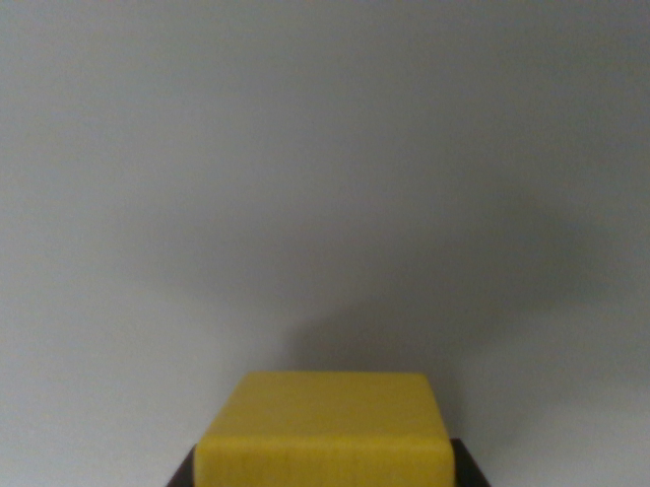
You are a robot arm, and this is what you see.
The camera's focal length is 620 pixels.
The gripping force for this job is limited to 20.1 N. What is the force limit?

20.1 N

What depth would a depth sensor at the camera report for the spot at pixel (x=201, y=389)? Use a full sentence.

The spot at pixel (x=201, y=389) has a depth from the camera of 165 mm.

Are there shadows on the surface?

Yes, soft ones.

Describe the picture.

A yellow block sits at the bottom edge between dark gripper tips, in front of a plain grey surface with soft shadows.

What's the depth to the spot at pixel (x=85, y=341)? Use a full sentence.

The spot at pixel (x=85, y=341) lies at roughly 167 mm from the camera.

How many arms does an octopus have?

Eight arms

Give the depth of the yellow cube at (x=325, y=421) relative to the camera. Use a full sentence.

The camera sees the yellow cube at (x=325, y=421) at a depth of 115 mm.

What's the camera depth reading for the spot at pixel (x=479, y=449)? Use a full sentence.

Measured from the camera, the spot at pixel (x=479, y=449) is 160 mm away.

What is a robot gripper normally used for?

It is used to grasp and hold objects.

